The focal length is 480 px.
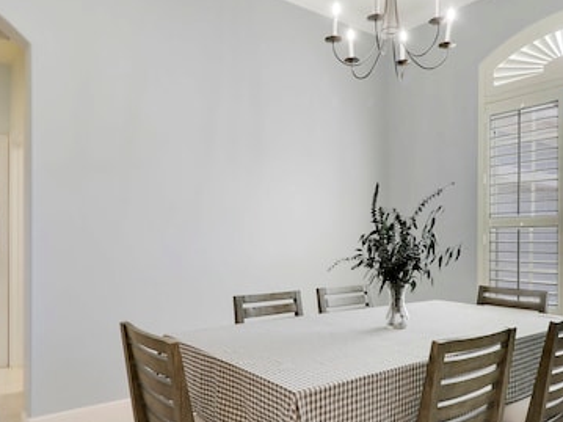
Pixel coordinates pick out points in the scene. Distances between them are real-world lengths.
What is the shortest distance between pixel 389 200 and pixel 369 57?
54.8 inches

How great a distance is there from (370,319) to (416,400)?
802 millimetres

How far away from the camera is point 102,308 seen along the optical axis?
10.3 ft

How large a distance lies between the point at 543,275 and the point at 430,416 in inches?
94.9

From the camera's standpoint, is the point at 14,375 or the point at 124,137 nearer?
the point at 124,137

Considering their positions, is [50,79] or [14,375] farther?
[14,375]

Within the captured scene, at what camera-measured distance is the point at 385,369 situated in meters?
1.58

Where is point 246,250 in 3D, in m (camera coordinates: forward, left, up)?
(3.79, 0.26, -0.31)

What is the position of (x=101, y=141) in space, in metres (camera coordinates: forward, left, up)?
(3.20, 1.15, 0.43)

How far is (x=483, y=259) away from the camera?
3766 mm

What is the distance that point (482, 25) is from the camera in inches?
153

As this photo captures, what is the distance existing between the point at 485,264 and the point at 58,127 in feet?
10.5

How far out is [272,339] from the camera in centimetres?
201

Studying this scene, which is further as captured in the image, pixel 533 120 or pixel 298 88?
pixel 298 88

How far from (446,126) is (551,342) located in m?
2.74

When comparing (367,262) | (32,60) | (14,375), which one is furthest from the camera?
(14,375)

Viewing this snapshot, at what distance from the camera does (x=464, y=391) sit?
1517 mm

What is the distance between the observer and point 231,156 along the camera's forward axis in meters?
3.74

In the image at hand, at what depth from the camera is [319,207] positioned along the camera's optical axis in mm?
4263

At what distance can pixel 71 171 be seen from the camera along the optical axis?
309 centimetres

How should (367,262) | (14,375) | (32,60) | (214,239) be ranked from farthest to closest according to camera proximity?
1. (14,375)
2. (214,239)
3. (32,60)
4. (367,262)

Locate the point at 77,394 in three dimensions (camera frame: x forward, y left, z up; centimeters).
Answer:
(306, 128, -116)

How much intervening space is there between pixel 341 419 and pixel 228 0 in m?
3.29
